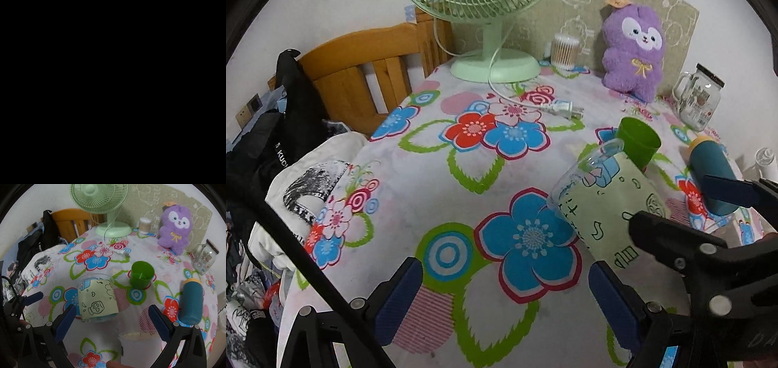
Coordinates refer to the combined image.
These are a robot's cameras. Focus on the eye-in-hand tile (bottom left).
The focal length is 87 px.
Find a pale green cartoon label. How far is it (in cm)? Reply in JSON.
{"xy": [96, 297], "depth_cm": 12.4}
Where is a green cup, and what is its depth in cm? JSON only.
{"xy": [142, 274], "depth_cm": 21.1}
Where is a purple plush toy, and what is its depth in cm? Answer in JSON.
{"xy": [175, 229], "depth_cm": 21.5}
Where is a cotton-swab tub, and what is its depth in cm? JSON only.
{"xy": [145, 225], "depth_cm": 31.6}
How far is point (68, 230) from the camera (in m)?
0.621
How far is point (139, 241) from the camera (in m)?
0.317
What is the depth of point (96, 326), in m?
0.157
